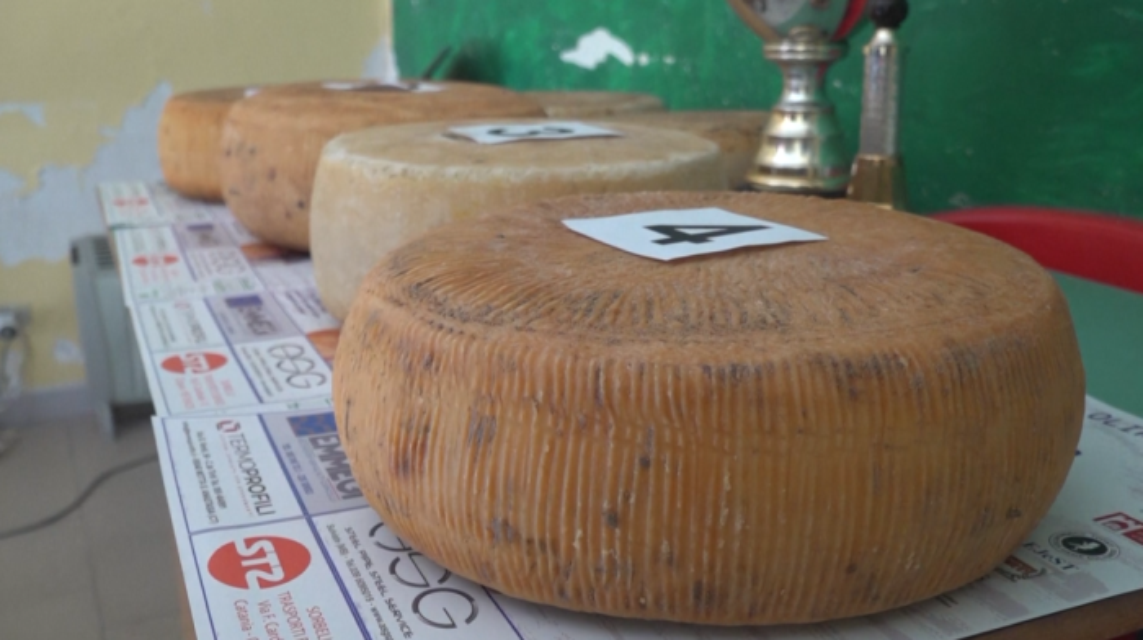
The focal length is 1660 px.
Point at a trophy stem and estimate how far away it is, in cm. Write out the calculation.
Pixel: (802, 121)
Edges: (800, 193), (805, 28)
Span in the image = √((805 - 800)² + (193 - 28)²) = 165 px
Physical span ≈ 11.2 cm
Distance = focal length · physical span / span in the image = 1660 · 11.2 / 165 = 112.7 cm
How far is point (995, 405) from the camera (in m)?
0.719
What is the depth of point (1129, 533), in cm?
79.3
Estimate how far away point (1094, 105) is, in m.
1.001
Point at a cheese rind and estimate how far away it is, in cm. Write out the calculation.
Pixel: (712, 410)
Edges: (340, 404), (1078, 417)
Span in the image = √((1078 - 340)² + (417 - 404)²) = 738 px
Physical span ≈ 32.2 cm
Distance = focal length · physical span / span in the image = 1660 · 32.2 / 738 = 72.4 cm
